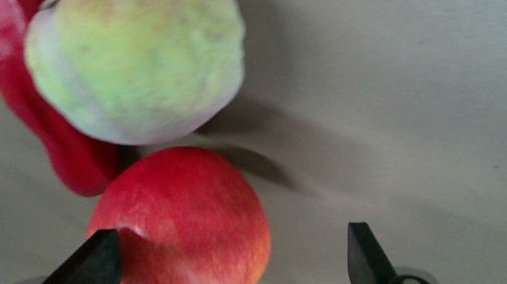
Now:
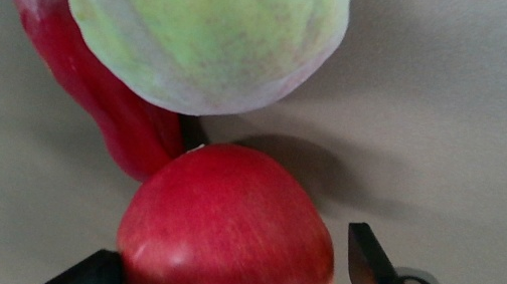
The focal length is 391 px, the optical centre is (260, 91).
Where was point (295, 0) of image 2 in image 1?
[191, 70]
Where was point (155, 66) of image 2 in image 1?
[88, 109]
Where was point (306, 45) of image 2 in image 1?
[200, 100]
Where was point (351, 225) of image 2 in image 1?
on the gripper
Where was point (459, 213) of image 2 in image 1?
[337, 227]
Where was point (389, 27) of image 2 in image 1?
[283, 80]
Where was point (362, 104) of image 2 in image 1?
[263, 138]
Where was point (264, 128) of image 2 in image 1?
hidden
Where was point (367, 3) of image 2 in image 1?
[266, 61]
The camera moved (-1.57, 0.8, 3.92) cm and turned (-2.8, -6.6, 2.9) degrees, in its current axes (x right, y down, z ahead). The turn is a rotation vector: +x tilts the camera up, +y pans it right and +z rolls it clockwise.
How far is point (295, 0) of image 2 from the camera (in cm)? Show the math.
In image 1: (191, 70)
Lens distortion: small
With the camera's turn undone = (191, 70) rotated by (2.8, 6.6, -2.9) degrees = (235, 54)
Shift in x = 235 - 295 = -60 px
Pixels from centre = 235 - 260 = -25 px
Depth = (focal length · move right - pixels from centre · move ahead) / shift = (391 · (-1.57) - (-25) · 3.92) / (-60) = (-613.87 - (-98)) / (-60) = -515.87 / (-60) = 8.6 cm
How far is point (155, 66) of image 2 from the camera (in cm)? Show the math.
In image 1: (88, 109)
Lens distortion: small
With the camera's turn undone = (88, 109) rotated by (2.8, 6.6, -2.9) degrees = (140, 97)
Shift in y = 97 - 66 = 31 px
Pixels from centre = 97 - 91 = 6 px
Depth = (focal length · move down - pixels from centre · move ahead) / shift = (391 · 0.8 - 6 · 3.92) / 31 = (312.8 - 23.52) / 31 = 289.28 / 31 = 9.3 cm
